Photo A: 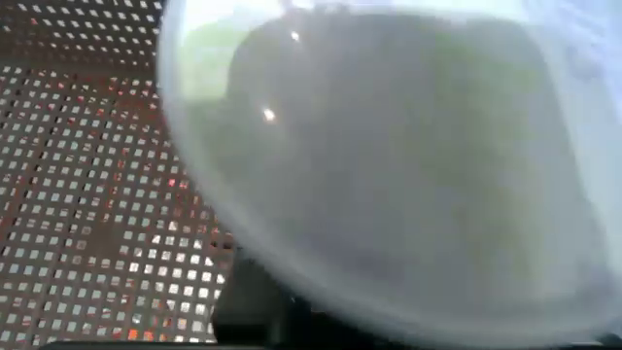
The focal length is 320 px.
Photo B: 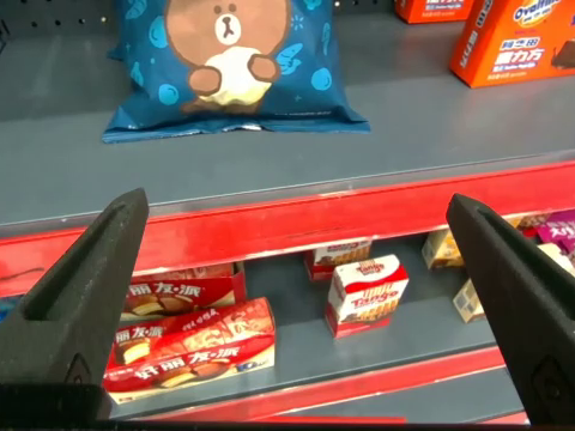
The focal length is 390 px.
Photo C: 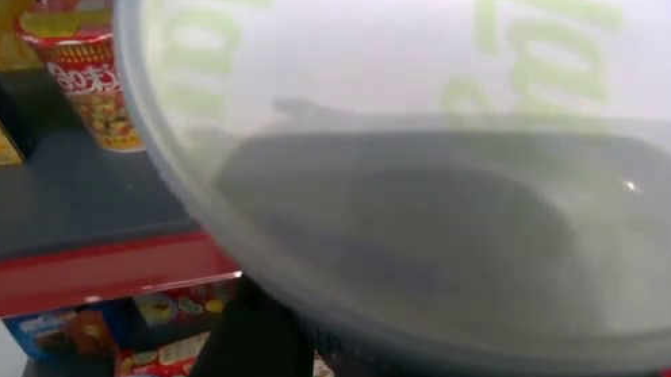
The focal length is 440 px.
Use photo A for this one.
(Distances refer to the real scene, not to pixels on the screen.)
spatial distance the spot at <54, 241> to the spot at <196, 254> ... 10.9 cm
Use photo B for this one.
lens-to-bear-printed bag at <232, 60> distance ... 26.6 cm
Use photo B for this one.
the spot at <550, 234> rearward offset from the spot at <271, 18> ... 46.8 cm
